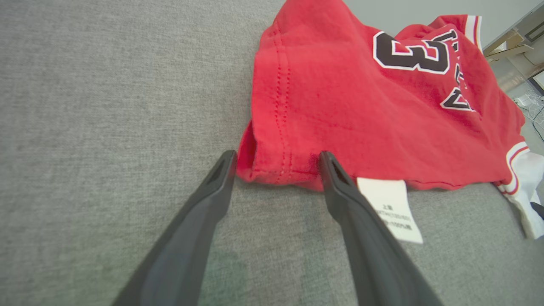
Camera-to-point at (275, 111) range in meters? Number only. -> 0.111
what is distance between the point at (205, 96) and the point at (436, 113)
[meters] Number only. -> 0.202
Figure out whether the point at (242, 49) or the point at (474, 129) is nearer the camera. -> point at (242, 49)
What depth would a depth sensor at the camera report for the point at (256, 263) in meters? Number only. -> 0.093
